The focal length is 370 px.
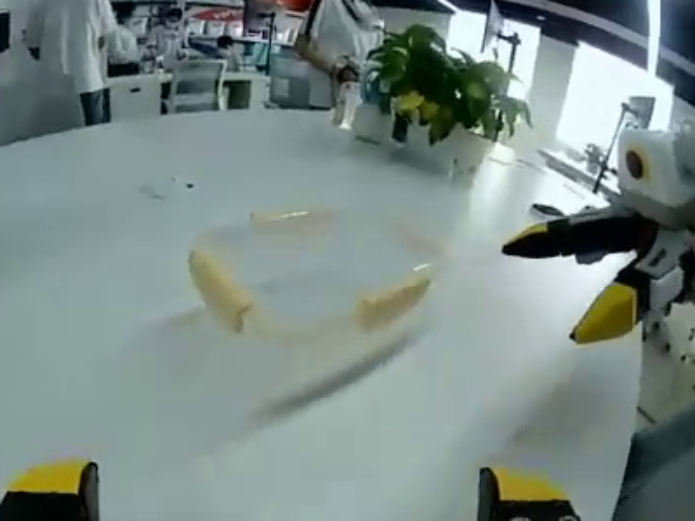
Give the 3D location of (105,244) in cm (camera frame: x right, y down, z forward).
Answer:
(-25.0, -2.3, 32.4)

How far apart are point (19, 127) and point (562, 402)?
148.0 cm

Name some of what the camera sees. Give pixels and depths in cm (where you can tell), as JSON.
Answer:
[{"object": "white table", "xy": [4, 374], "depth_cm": 16.3}, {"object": "potted plant", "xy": [442, 87], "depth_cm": 71.8}, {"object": "clear plastic food container", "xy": [303, 273]}]

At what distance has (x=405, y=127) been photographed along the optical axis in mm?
907

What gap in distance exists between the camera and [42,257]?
28.2cm

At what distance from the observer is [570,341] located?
0.353 meters

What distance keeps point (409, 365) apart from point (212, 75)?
3443 mm

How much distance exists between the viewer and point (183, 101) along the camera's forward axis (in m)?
2.870

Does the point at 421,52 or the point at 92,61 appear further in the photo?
the point at 92,61

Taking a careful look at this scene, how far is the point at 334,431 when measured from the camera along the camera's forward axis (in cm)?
20.7

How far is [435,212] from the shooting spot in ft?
1.897

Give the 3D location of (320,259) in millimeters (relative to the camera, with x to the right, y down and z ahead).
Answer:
(-28, -1, 377)

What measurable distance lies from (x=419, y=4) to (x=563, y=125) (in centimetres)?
293.4

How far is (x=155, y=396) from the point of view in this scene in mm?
195

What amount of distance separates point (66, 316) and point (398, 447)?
26.7 cm

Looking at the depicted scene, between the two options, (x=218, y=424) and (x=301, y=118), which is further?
(x=301, y=118)

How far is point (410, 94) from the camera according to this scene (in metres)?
0.729

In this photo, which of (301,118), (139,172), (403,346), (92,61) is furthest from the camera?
(92,61)
